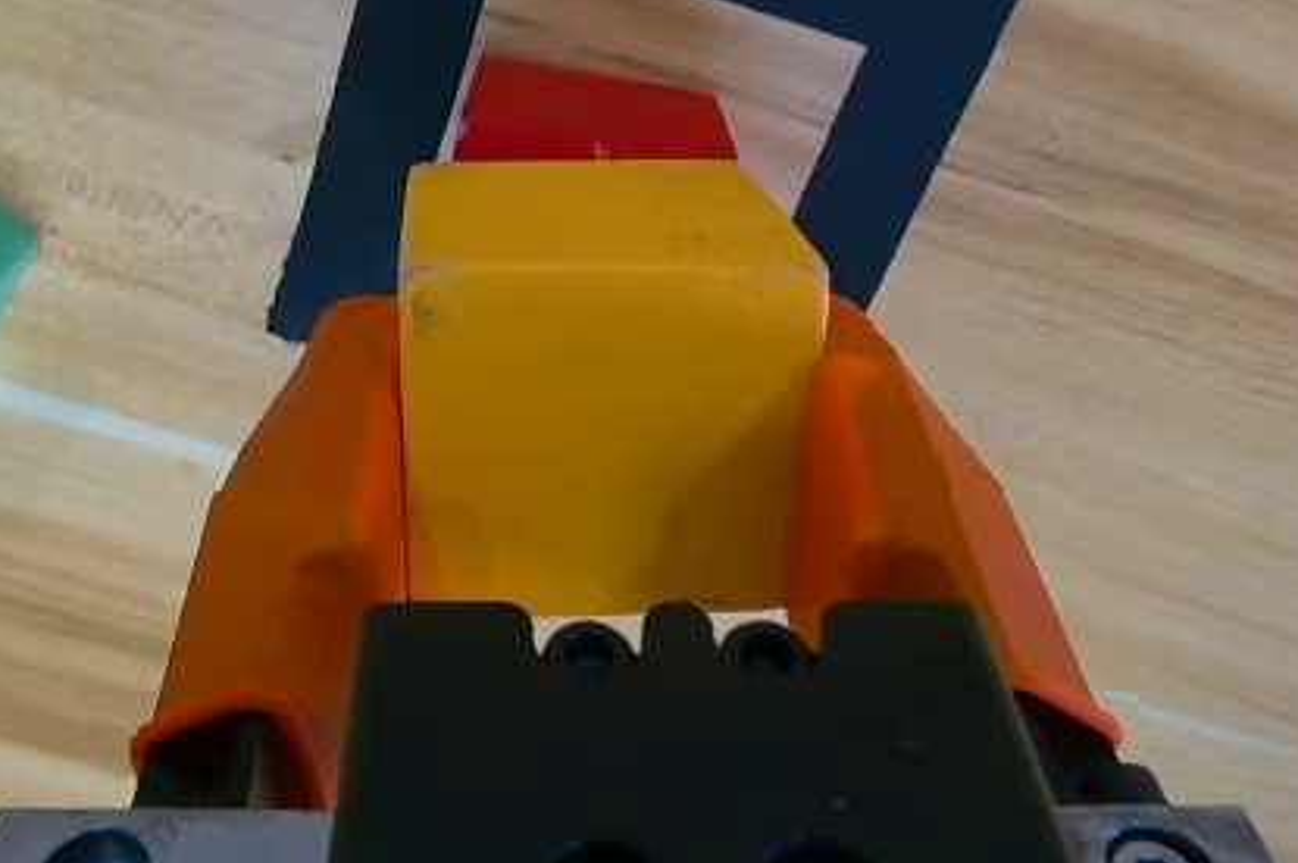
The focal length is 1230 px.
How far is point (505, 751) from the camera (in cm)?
7.2
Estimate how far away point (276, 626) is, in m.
0.094
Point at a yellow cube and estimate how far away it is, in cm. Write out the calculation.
Pixel: (611, 320)
Opposite edges: (401, 389), (805, 389)
Size in pixels = 805 − 401 = 404 px
True size ≈ 4.1 cm
Distance from the camera = focal length × true size / size in pixels = 1230 × 4.1 / 404 = 12.5 cm
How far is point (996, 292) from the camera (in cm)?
21.9
